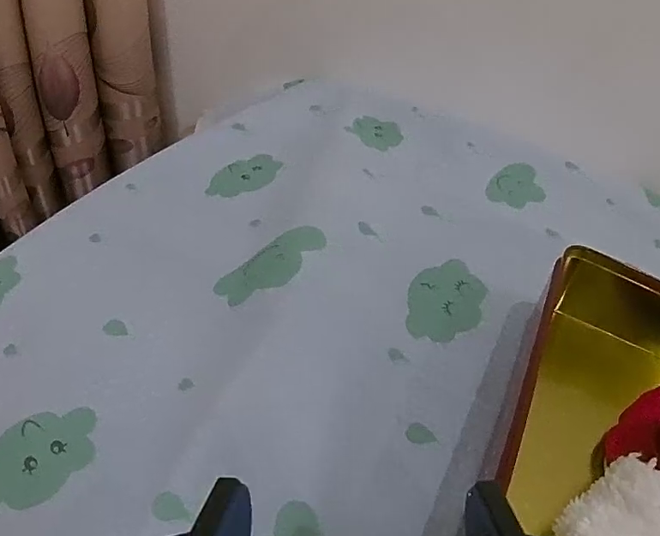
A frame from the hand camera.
When you look at this picture and think about how far things are from the camera, which would you say is nearer, point (485, 422) or point (187, 86)? point (485, 422)
Say the depth of point (603, 163). 43.1 cm
Out of point (532, 217) and point (236, 358), which one is the farther away? point (532, 217)
